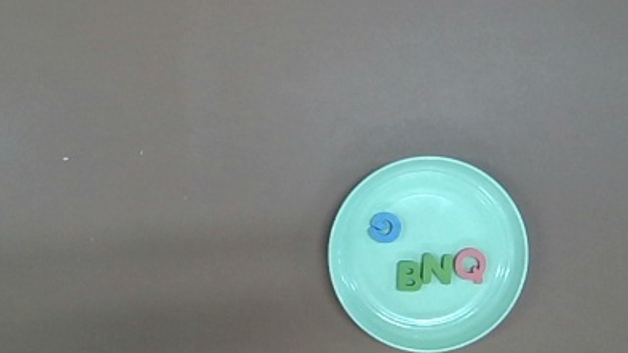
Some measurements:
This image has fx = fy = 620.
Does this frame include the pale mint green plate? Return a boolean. True
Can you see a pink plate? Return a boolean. False
